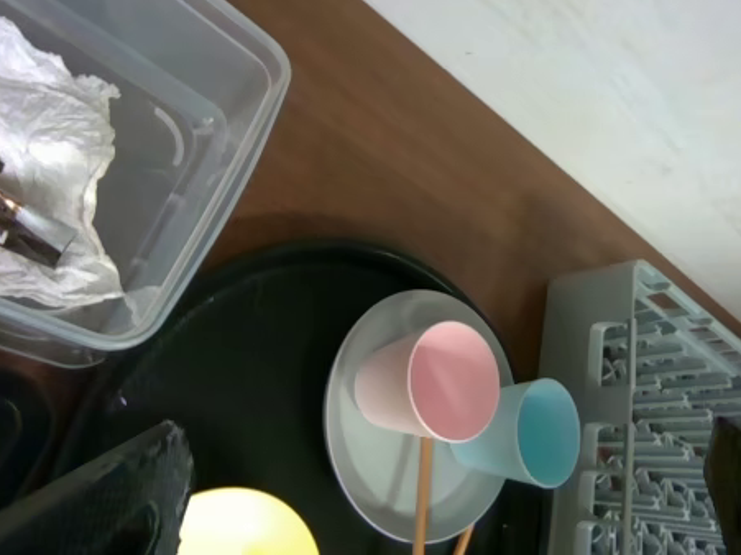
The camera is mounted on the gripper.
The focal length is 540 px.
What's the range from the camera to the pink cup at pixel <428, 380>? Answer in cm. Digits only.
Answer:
34.3
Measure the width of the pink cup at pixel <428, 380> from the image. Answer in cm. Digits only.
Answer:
6.6
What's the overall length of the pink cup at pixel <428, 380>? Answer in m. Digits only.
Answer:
0.104
